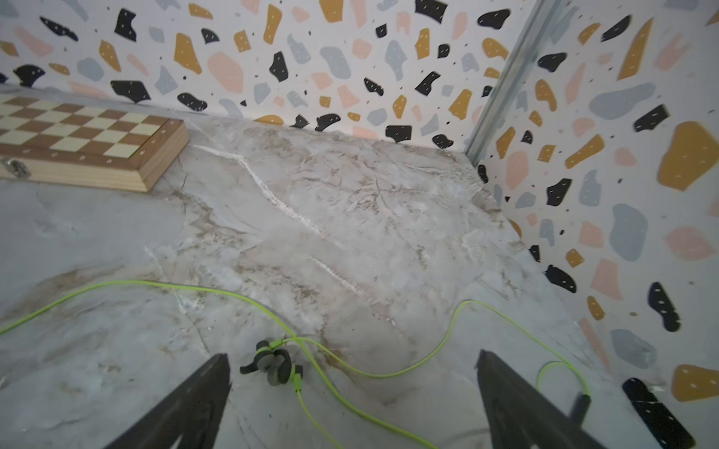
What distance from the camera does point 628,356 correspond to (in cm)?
28.5

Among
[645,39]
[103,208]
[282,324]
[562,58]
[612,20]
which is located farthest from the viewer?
[562,58]

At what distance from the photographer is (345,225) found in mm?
318

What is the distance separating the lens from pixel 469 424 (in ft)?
0.644

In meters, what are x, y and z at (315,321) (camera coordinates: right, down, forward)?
(-0.035, 0.083, 0.228)

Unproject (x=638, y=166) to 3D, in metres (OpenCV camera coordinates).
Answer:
(0.331, -0.061, 0.293)

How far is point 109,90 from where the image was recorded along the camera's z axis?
446 mm

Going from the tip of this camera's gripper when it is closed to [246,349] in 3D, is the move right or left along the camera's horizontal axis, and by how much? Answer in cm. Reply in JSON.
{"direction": "left", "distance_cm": 8.7}

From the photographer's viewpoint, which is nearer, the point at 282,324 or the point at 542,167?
the point at 282,324

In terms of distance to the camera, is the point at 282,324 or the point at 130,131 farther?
the point at 130,131

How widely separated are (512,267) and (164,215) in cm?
41.9

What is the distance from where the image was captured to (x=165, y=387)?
0.580 feet

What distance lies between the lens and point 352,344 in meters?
0.220

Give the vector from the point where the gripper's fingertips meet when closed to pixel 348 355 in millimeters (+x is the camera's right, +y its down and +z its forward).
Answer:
(-5, 54, 118)

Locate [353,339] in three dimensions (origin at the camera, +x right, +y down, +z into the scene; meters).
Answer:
(-0.001, 0.096, 0.223)

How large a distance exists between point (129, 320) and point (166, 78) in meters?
0.418

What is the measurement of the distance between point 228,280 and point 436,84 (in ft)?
1.513

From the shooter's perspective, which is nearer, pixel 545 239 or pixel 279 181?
pixel 279 181

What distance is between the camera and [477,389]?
21.6cm

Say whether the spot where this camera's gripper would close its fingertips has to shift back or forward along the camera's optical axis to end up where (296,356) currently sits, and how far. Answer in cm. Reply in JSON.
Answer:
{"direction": "forward", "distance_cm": 10.9}

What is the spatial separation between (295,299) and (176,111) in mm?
424

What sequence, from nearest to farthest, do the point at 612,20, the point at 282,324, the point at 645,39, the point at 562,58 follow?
1. the point at 282,324
2. the point at 645,39
3. the point at 612,20
4. the point at 562,58

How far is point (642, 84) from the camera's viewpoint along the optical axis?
296 millimetres

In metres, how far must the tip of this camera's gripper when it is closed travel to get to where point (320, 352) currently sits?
0.129

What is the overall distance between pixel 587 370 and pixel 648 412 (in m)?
0.088

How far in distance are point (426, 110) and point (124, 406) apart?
0.550 m

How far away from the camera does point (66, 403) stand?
0.531ft
